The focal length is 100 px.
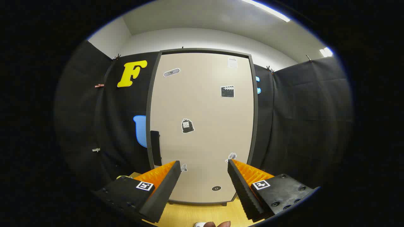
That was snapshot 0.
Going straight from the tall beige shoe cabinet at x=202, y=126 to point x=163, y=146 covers 15.1 cm.
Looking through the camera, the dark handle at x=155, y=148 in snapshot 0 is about 30.8 cm away.
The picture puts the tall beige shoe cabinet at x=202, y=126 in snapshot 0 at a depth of 32.0 cm.
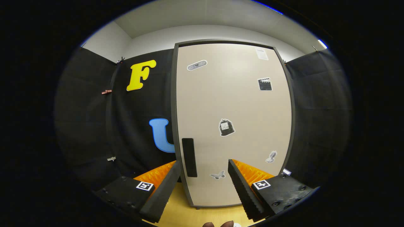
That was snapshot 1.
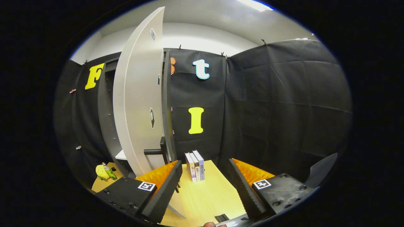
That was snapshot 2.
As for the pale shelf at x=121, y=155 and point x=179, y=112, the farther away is point x=179, y=112.
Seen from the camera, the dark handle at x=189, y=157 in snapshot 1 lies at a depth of 27.4 cm.
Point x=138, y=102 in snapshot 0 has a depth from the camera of 72.2 cm.
